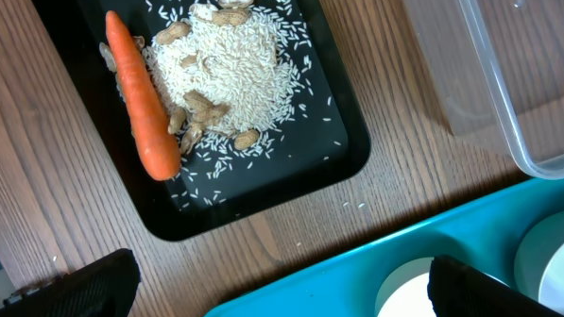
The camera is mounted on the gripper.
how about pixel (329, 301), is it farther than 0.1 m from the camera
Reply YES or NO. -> YES.
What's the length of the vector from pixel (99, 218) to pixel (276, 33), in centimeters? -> 23.3 cm.
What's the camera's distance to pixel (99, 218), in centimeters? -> 28.8 cm.
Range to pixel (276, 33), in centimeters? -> 24.6 cm.
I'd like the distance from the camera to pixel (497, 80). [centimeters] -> 15.5 cm.
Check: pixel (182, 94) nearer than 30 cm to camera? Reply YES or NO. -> YES.
